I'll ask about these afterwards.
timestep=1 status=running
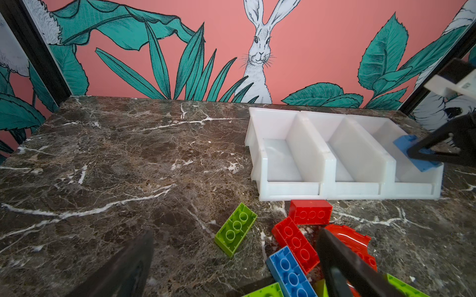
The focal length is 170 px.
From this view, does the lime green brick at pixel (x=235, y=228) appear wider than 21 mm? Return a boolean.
True
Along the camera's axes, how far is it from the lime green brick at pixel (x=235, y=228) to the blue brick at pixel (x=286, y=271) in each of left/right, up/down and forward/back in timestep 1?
66 mm to the right, 37 mm down, 33 mm back.
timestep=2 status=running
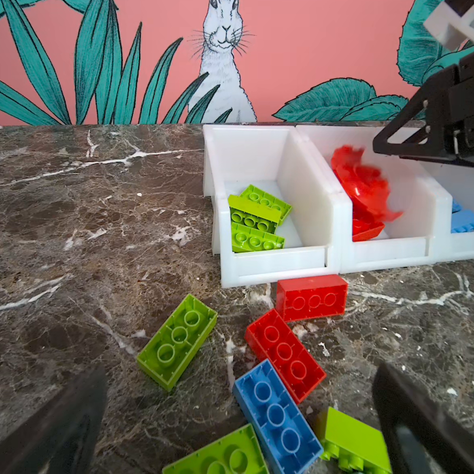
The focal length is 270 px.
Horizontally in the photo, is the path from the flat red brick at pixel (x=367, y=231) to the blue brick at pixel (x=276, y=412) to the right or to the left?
Left.
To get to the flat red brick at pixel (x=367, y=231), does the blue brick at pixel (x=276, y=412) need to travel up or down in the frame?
Up.
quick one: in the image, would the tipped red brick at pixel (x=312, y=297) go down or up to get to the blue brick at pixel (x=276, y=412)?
Down.
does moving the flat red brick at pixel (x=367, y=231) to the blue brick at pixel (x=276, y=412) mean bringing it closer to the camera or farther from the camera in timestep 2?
Closer.
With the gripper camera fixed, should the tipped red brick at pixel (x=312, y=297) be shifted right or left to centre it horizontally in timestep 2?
Left.
